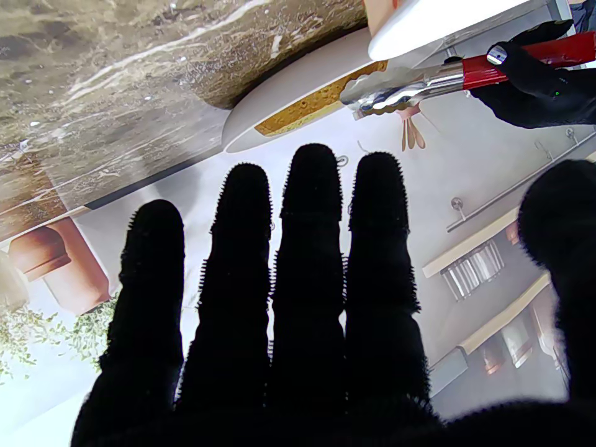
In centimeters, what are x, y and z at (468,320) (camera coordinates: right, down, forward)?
(38.8, 21.9, 76.5)

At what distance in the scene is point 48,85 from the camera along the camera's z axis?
0.150 m

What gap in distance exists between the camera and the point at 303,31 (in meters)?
0.227

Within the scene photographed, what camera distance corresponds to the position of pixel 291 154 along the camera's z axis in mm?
704

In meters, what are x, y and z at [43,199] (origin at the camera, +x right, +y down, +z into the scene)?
(-0.257, -0.024, 0.344)

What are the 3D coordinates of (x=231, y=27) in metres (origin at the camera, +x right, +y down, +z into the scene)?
(-0.034, -0.100, 0.172)

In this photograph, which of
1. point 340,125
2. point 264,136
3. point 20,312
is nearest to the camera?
point 264,136

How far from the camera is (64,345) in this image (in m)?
0.580

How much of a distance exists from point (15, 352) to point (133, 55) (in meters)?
0.629

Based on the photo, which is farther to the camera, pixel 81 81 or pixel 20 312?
pixel 20 312

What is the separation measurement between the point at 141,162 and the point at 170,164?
0.100 m

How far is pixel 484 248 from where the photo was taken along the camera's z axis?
0.788 meters

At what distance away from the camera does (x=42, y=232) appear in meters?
0.566

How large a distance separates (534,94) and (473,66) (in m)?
0.065

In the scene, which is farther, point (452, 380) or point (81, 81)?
point (452, 380)

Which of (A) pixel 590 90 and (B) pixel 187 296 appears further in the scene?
(B) pixel 187 296

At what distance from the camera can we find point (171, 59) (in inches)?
6.95

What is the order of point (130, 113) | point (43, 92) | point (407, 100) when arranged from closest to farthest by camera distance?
point (43, 92)
point (130, 113)
point (407, 100)

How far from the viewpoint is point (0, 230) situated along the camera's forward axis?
40.1 cm

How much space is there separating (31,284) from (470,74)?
70.6 cm

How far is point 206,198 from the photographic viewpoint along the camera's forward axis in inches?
25.83

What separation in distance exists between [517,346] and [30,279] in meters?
1.016

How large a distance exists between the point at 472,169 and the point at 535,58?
1.777ft
